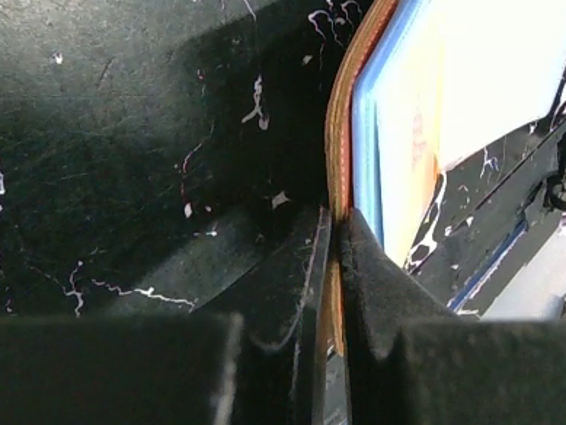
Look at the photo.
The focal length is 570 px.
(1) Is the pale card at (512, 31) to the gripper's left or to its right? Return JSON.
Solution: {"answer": "right"}
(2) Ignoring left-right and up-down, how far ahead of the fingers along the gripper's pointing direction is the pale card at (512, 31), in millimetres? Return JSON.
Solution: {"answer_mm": 69}
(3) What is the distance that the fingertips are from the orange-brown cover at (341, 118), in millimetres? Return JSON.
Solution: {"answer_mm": 37}
